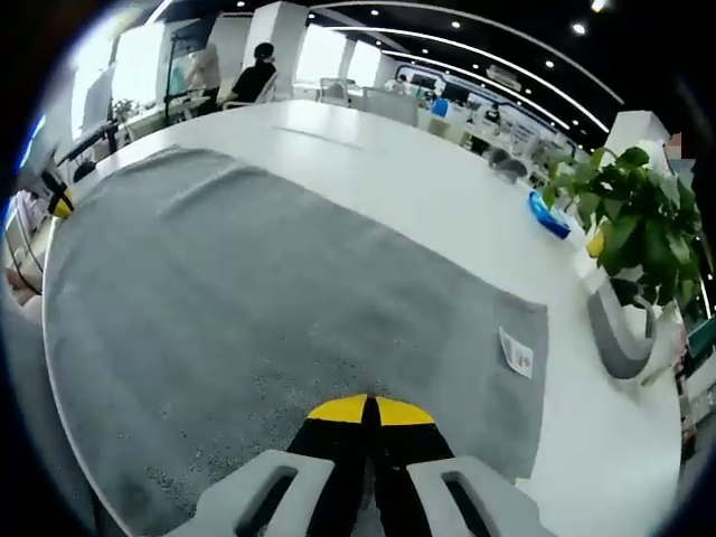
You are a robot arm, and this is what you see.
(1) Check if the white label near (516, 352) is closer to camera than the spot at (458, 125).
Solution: Yep
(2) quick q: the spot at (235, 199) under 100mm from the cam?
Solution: Nope
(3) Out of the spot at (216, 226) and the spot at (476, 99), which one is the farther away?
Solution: The spot at (476, 99).
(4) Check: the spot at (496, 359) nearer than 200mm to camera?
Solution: Yep
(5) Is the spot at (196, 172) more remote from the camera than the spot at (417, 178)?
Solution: Nope
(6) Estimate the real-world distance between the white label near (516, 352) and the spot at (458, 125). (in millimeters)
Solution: 2993mm or so.
